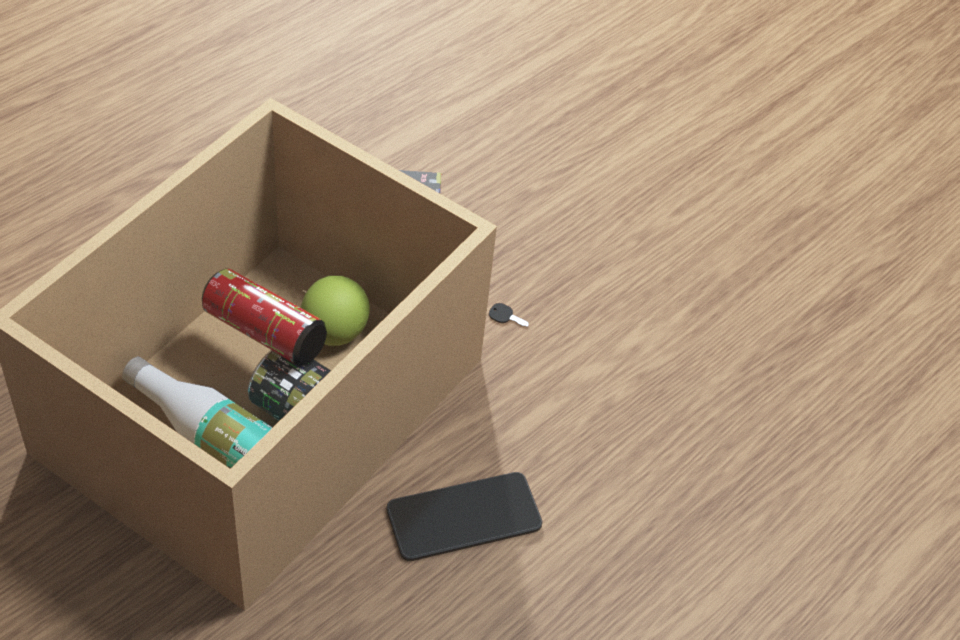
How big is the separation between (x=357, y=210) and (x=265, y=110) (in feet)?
0.476

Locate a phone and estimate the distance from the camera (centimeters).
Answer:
(463, 516), 149.7 centimeters

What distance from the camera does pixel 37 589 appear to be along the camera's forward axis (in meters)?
1.418

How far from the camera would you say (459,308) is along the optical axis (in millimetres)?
1499

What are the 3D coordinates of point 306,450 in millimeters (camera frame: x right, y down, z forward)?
(-161, 121, 1347)

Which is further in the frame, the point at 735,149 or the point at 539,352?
the point at 735,149

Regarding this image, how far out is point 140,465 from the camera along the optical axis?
134.5 centimetres

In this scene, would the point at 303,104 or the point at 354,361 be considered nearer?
the point at 354,361

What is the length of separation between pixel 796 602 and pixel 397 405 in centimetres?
45.2

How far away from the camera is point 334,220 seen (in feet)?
5.306

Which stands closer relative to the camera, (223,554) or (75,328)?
(223,554)

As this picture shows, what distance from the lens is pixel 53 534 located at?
1458 mm

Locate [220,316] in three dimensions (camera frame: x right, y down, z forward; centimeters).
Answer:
(-27.3, -0.4, 152.4)

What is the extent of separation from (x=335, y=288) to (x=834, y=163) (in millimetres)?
712

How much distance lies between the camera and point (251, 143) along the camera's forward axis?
1556 mm

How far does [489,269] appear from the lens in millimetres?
1516

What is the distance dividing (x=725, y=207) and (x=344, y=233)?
1.658 feet

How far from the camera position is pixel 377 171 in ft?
4.960
